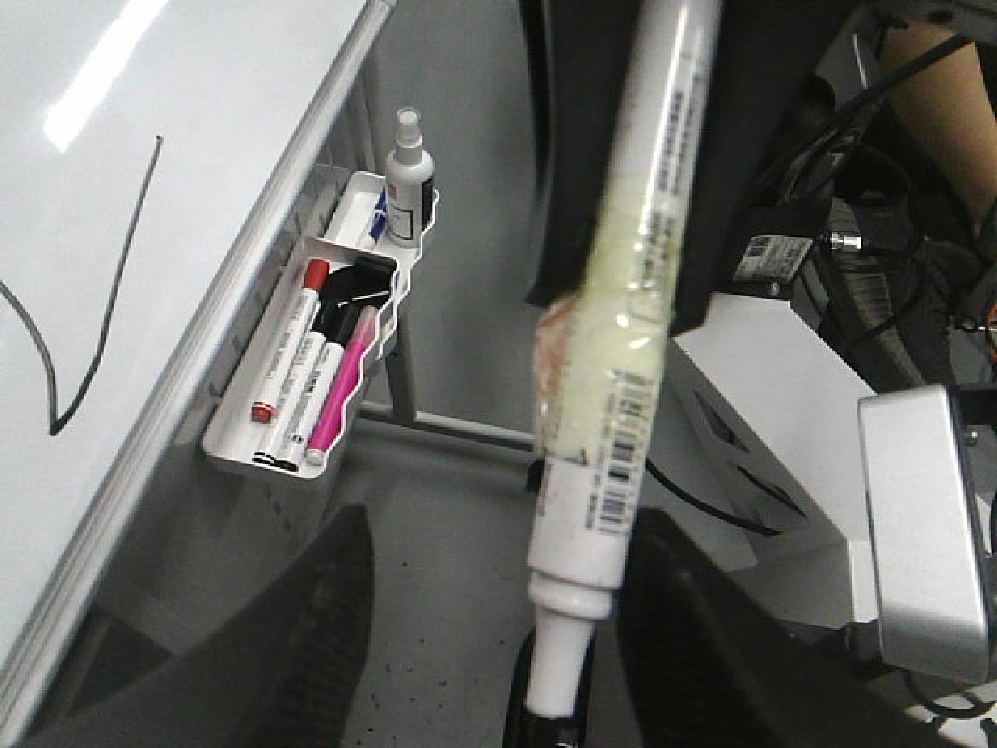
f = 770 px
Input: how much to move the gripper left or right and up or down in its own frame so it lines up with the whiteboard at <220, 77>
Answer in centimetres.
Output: Left by 15 cm, then up by 6 cm
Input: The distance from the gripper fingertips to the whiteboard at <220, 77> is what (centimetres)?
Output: Approx. 40 cm
